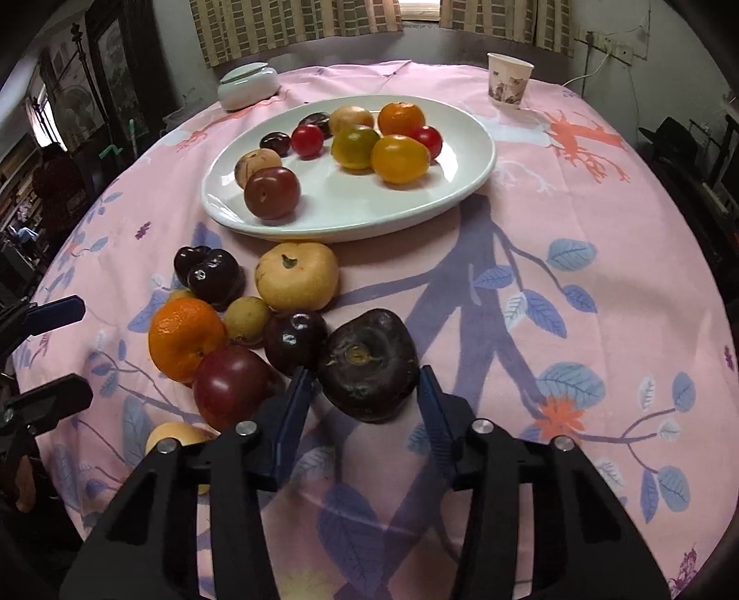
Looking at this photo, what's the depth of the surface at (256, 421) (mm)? 82 mm
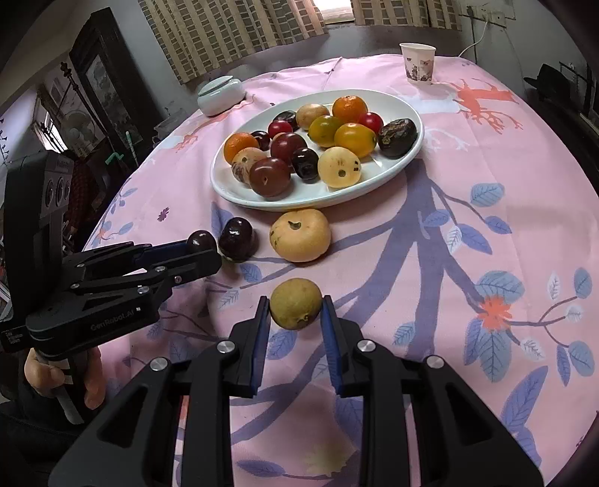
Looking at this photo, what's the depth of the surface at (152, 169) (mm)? 439 mm
